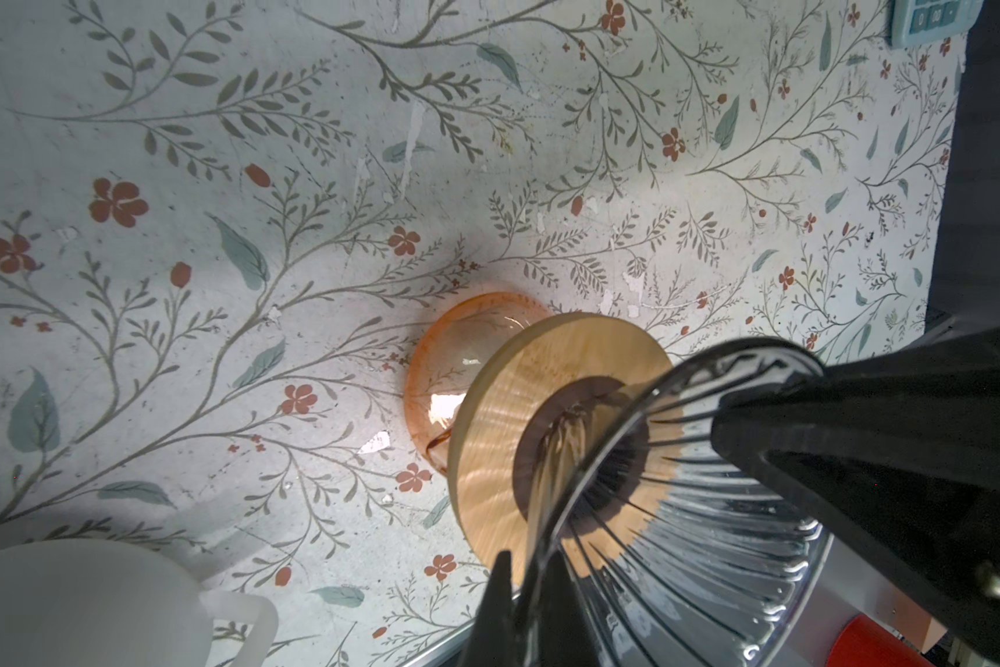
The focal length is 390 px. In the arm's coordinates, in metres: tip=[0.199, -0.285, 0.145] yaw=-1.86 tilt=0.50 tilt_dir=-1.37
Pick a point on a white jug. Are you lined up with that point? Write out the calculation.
White jug: at (89, 617)
Where the gripper would land: (471, 490)
Gap right in the picture ≈ -0.123 m
Gap up in the picture ≈ -0.046 m
Picture right, in the arm's axes = (cos(yaw), sin(yaw)) = (cos(-1.86), sin(-1.86)) = (-0.285, -0.958)
Picture up, in the arm's axes = (-sin(yaw), cos(yaw)) = (0.958, -0.285)
Move = gap right × picture right + gap up × picture up = -0.123 × (-0.285, -0.958) + (-0.046) × (0.958, -0.285) = (-0.009, 0.131) m
Goal = tip + move = (0.199, -0.285) + (-0.009, 0.131) = (0.190, -0.154) m
Distance to move = √((-0.009)² + 0.131²) = 0.131 m
Lined up (within 0.02 m)? 0.131 ≥ 0.02, so no
